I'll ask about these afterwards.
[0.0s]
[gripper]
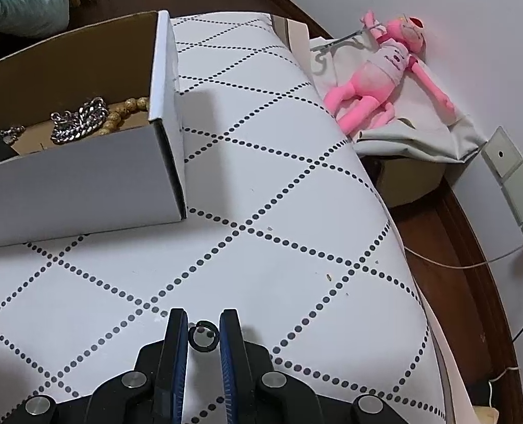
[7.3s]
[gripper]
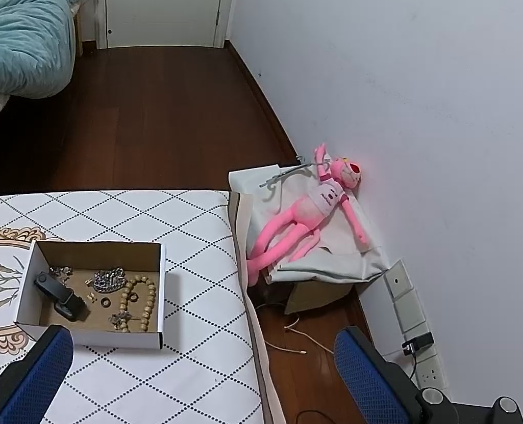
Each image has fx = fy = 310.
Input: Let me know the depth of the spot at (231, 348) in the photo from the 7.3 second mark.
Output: Roughly 38.3 cm from the viewpoint.
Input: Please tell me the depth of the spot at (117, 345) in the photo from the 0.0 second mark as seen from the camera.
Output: Estimated at 12.7 cm.
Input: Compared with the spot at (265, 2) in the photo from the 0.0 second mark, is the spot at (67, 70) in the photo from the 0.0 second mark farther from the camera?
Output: nope
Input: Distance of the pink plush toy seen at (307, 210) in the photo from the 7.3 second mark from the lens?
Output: Its depth is about 88.9 cm.
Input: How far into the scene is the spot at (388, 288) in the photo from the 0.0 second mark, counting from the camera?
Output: Roughly 15.1 cm from the viewpoint.
